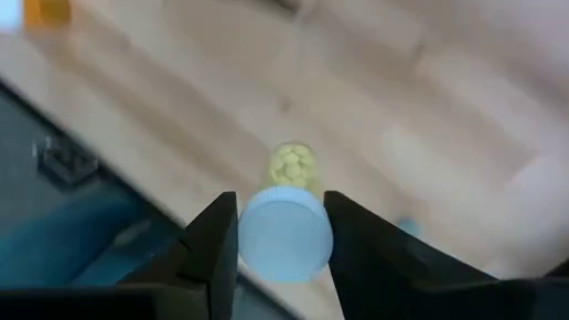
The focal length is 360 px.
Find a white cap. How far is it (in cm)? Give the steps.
Position in the image: (285, 233)
Endpoints: (285, 185), (285, 280)
Apparent size = 280 - 185 = 95 px
True size ≈ 2.6 cm
Depth = focal length * true size / apparent size = 360 * 2.6 / 95 = 9.9 cm
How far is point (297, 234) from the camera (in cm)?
9.4
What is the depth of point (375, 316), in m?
0.07
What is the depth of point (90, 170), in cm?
39.4
